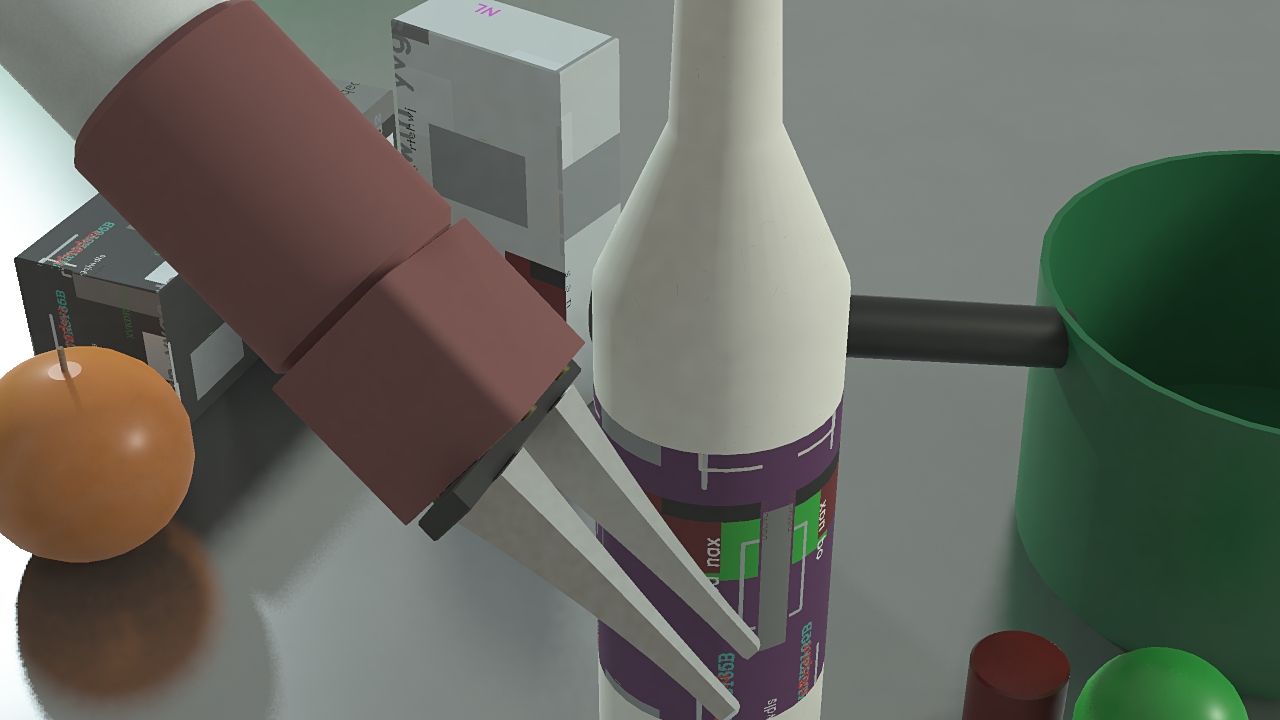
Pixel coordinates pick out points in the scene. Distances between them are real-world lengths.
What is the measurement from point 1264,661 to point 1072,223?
181mm

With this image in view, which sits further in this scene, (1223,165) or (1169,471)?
(1223,165)

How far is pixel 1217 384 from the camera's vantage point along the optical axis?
0.844 m

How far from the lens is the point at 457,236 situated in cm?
49.0

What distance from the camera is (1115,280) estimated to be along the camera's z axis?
0.799 m

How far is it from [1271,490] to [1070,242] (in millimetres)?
153

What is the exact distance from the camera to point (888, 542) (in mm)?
763

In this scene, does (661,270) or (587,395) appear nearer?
(661,270)

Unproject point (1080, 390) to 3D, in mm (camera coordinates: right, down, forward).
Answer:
(154, 11, 684)

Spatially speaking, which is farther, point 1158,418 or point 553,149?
point 553,149

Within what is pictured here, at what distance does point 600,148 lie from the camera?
77.8 centimetres

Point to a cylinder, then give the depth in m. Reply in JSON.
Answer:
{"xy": [1016, 678], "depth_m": 0.655}

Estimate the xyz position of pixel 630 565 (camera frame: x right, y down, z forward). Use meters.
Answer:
(-0.003, 0.063, 0.601)

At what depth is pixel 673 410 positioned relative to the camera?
557mm

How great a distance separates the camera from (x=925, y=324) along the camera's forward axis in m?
0.671

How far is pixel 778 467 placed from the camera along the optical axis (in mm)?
570

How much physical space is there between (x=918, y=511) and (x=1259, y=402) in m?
0.168

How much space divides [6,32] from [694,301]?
193 millimetres
